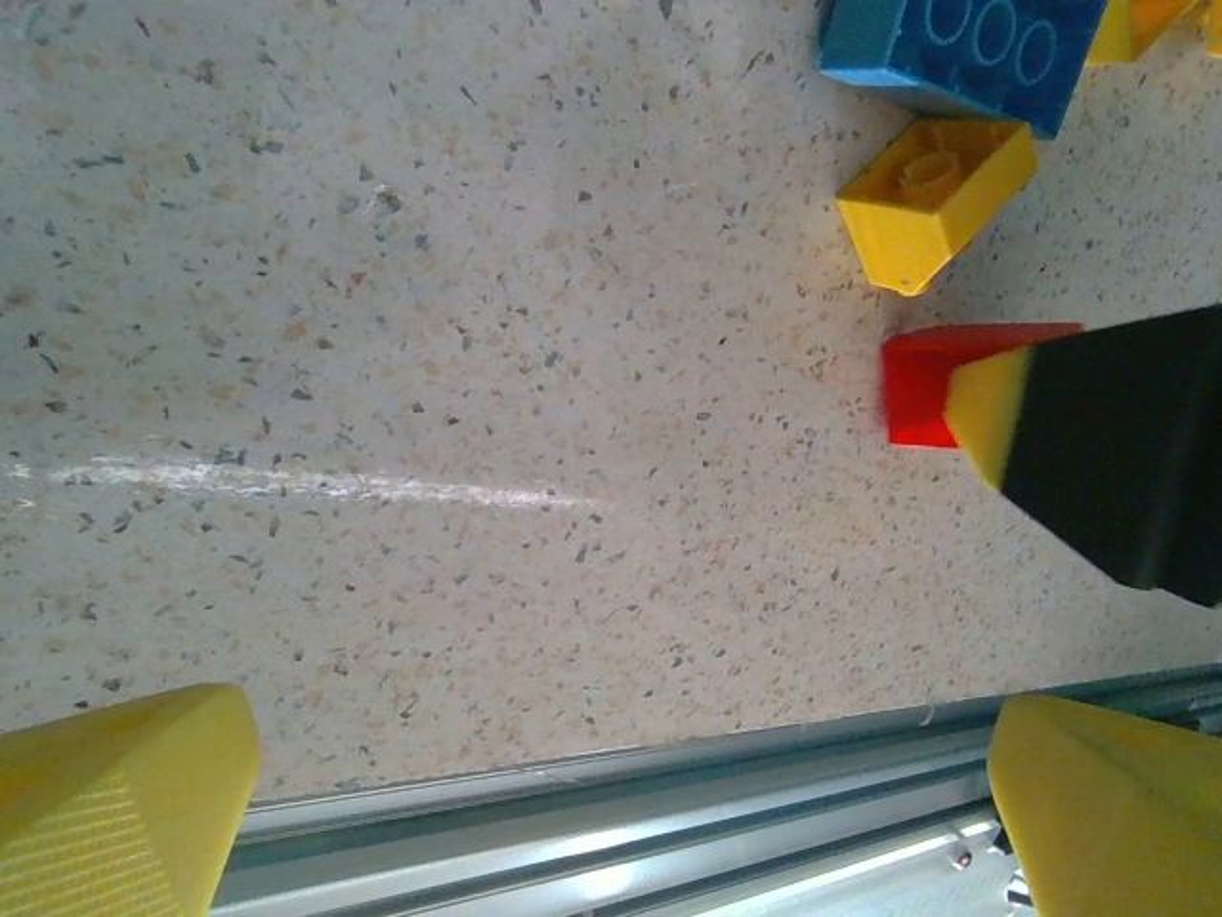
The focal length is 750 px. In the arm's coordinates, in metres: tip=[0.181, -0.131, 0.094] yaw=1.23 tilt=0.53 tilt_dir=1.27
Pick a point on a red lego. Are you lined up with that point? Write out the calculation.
Red lego: at (932, 383)
Going straight down, the gripper lands at: (421, 466)
Gap right in the picture ≈ 0.140 m
Gap up in the picture ≈ -0.001 m
Picture right, in the arm's axes = (cos(yaw), sin(yaw)) = (cos(1.23), sin(1.23)) = (0.334, 0.942)
Picture up, in the arm's axes = (-sin(yaw), cos(yaw)) = (-0.942, 0.334)
Move = gap right × picture right + gap up × picture up = 0.140 × (0.334, 0.942) + (-0.001) × (-0.942, 0.334) = (0.048, 0.132) m
Target = tip + move = (0.181, -0.131) + (0.048, 0.132) = (0.229, 0.001) m
Distance to move = √(0.048² + 0.132²) = 0.140 m
Lined up (within 0.02 m)? 0.140 ≥ 0.02, so no
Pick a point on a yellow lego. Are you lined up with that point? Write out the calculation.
Yellow lego: at (936, 191)
Going straight down, the gripper lands at: (421, 466)
Gap right in the picture ≈ 0.119 m
Gap up in the picture ≈ 0.052 m
Picture right, in the arm's axes = (cos(yaw), sin(yaw)) = (cos(1.23), sin(1.23)) = (0.334, 0.942)
Picture up, in the arm's axes = (-sin(yaw), cos(yaw)) = (-0.942, 0.334)
Move = gap right × picture right + gap up × picture up = 0.119 × (0.334, 0.942) + 0.052 × (-0.942, 0.334) = (-0.009, 0.129) m
Target = tip + move = (0.181, -0.131) + (-0.009, 0.129) = (0.172, -0.002) m
Distance to move = √((-0.009)² + 0.129²) = 0.129 m
Lined up (within 0.02 m)? 0.129 ≥ 0.02, so no
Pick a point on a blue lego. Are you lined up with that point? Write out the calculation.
Blue lego: at (965, 39)
Going straight down, the gripper lands at: (421, 466)
Gap right in the picture ≈ 0.121 m
Gap up in the picture ≈ 0.083 m
Picture right, in the arm's axes = (cos(yaw), sin(yaw)) = (cos(1.23), sin(1.23)) = (0.334, 0.942)
Picture up, in the arm's axes = (-sin(yaw), cos(yaw)) = (-0.942, 0.334)
Move = gap right × picture right + gap up × picture up = 0.121 × (0.334, 0.942) + 0.083 × (-0.942, 0.334) = (-0.038, 0.142) m
Target = tip + move = (0.181, -0.131) + (-0.038, 0.142) = (0.143, 0.011) m
Distance to move = √((-0.038)² + 0.142²) = 0.147 m
Lined up (within 0.02 m)? 0.147 ≥ 0.02, so no
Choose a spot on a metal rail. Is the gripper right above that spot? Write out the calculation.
Metal rail: at (631, 812)
Going straight down, the gripper lands at: (421, 466)
Gap right in the picture ≈ 0.056 m
Gap up in the picture ≈ -0.148 m
Picture right, in the arm's axes = (cos(yaw), sin(yaw)) = (cos(1.23), sin(1.23)) = (0.334, 0.942)
Picture up, in the arm's axes = (-sin(yaw), cos(yaw)) = (-0.942, 0.334)
Move = gap right × picture right + gap up × picture up = 0.056 × (0.334, 0.942) + (-0.148) × (-0.942, 0.334) = (0.158, 0.003) m
Target = tip + move = (0.181, -0.131) + (0.158, 0.003) = (0.339, -0.128) m
Distance to move = √(0.158² + 0.003²) = 0.158 m
Lined up (within 0.02 m)? 0.158 ≥ 0.02, so no
